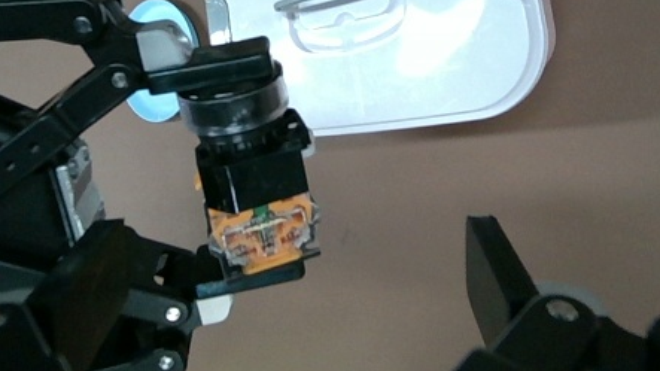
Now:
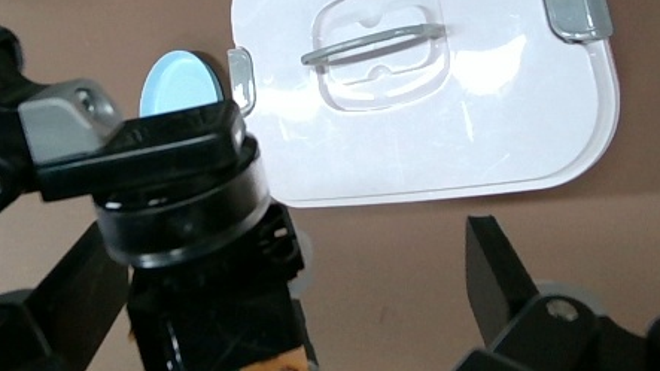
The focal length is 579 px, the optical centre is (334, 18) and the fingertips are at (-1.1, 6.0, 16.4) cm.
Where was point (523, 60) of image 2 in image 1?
[469, 9]
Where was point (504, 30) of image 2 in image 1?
out of view
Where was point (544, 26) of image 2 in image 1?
out of view
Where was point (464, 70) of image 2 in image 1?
[418, 17]
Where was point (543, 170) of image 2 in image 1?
[481, 103]
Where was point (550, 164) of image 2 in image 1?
[487, 98]
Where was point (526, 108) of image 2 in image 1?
[470, 50]
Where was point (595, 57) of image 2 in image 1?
[529, 7]
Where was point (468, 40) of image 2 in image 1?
out of view
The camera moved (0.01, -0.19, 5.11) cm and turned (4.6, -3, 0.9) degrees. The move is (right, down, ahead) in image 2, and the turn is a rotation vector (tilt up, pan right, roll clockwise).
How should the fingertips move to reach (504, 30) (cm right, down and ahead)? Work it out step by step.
In image 1: out of view, so can't triangulate
Depth by eye: about 39.2 cm
Right of the camera = (x - centre x) * depth / focal length = (504 - 334) * 39.2 / 579 = 11.5 cm
Down from the camera = (y - centre y) * depth / focal length = (30 - 18) * 39.2 / 579 = 0.8 cm
Offset = (right, down, depth) - fingertips = (11.5, 0.8, 39.2) - (-1.1, 6.0, 16.4) = (12.6, -5.2, 22.8) cm
Would closing now pinch that exact spot? no
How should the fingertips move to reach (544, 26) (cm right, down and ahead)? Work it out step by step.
In image 1: out of view, so can't triangulate
Depth by eye: about 37.5 cm
Right of the camera = (x - centre x) * depth / focal length = (544 - 334) * 37.5 / 579 = 13.6 cm
Down from the camera = (y - centre y) * depth / focal length = (26 - 18) * 37.5 / 579 = 0.5 cm
Offset = (right, down, depth) - fingertips = (13.6, 0.5, 37.5) - (-1.1, 6.0, 16.4) = (14.7, -5.5, 21.1) cm
Would closing now pinch that exact spot? no
